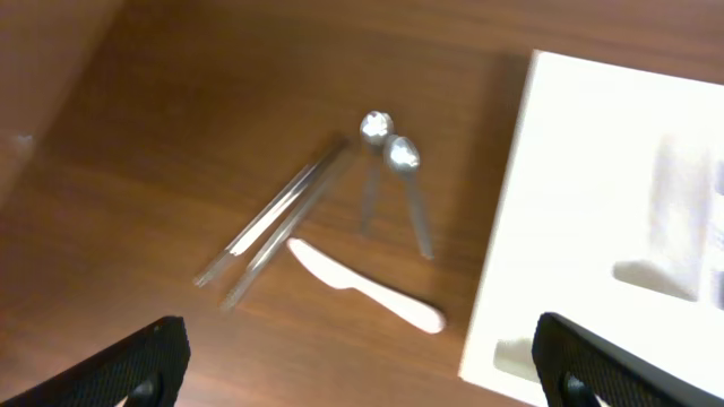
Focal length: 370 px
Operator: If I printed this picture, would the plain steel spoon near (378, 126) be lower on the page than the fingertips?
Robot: No.
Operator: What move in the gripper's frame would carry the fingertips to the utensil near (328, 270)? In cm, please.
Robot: Using the gripper's own axes, the move from the fingertips to the utensil near (328, 270) is 3.6 centimetres to the left, 15.8 centimetres down and 24.3 centimetres forward.
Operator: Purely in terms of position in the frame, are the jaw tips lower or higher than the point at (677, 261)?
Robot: The jaw tips are lower in the frame.
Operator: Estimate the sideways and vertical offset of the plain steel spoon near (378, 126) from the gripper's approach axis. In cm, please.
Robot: Move 1.7 centimetres to the right and 3.1 centimetres down.
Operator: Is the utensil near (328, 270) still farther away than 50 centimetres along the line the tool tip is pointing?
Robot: no
